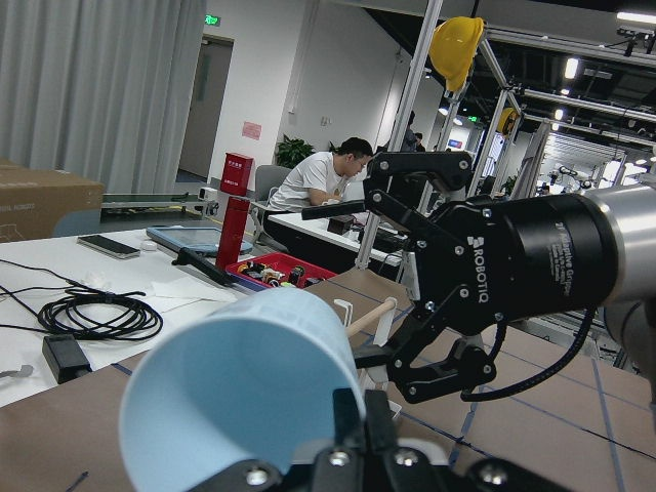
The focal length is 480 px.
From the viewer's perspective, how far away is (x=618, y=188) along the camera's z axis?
0.966ft

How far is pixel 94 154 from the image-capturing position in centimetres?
388.2

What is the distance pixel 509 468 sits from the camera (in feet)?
0.344

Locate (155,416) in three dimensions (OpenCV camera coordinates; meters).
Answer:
(-0.063, 0.060, 0.170)

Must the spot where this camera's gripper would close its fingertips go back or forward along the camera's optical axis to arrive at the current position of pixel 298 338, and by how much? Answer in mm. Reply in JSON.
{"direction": "forward", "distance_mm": 52}

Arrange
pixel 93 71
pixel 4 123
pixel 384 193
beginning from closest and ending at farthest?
pixel 384 193 < pixel 4 123 < pixel 93 71

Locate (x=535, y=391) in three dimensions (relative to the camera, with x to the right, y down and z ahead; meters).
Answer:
(0.425, 0.297, 0.986)

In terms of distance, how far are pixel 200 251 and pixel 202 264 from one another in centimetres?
10.4

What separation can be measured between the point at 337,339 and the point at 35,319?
0.922 m

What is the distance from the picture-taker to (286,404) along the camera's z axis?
0.687ft

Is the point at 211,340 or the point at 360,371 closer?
the point at 211,340

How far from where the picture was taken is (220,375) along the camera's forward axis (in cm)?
20.0

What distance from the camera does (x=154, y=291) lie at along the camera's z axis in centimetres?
114.9

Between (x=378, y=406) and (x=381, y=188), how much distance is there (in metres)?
0.159

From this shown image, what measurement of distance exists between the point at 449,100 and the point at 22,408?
69.81 inches

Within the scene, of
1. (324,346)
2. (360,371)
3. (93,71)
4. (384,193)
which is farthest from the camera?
(93,71)

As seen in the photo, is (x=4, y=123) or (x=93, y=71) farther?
(x=93, y=71)

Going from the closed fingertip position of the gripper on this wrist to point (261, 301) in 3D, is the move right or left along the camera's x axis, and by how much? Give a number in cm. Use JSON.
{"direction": "left", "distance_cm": 3.8}

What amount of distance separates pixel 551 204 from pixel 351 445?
0.719 feet

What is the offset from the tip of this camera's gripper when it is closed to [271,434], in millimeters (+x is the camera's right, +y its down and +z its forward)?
(-37, 21, 39)

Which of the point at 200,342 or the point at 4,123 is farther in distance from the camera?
the point at 4,123

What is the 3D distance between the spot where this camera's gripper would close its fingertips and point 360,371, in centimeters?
33.1

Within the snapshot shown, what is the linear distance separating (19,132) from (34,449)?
3.539 m

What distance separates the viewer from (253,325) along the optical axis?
211mm

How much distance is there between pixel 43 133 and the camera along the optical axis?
3.466m

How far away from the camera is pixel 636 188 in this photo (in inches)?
11.44

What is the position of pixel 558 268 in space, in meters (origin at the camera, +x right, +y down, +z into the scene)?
(0.129, 0.011, 0.270)
